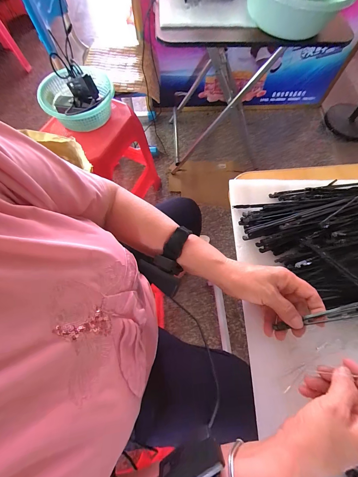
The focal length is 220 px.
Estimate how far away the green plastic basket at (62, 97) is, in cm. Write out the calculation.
Endpoints: (36, 95), (114, 95)
Physical span ≈ 26.7 cm
Span in the image = 114 − 36 = 78 px
Distance = focal length × physical span ÷ span in the image = 220 × 26.7 ÷ 78 = 75.3 cm
